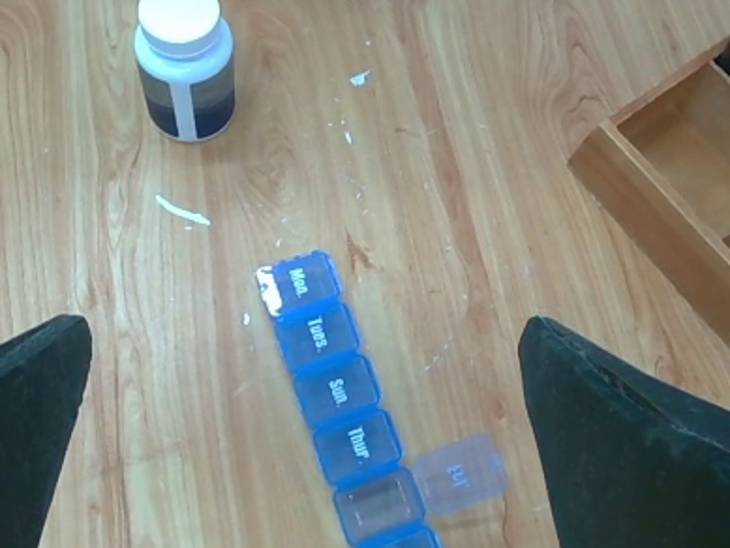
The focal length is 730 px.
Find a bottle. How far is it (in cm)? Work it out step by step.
Location: (182, 34)
Opposite edges: (137, 63), (232, 56)
Size in pixels = √((232 − 137)² + (63 − 56)²) = 95 px
True size ≈ 4.8 cm
Distance = focal length × true size / size in pixels = 730 × 4.8 / 95 = 36.9 cm
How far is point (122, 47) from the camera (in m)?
0.44
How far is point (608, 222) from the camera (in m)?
0.43
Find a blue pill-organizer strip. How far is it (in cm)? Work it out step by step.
Location: (359, 443)
Opposite edges: (314, 444), (390, 416)
Size in pixels = √((390 − 314)² + (444 − 416)²) = 81 px
True size ≈ 3.9 cm
Distance = focal length × true size / size in pixels = 730 × 3.9 / 81 = 35.1 cm
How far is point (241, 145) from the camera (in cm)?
42.4
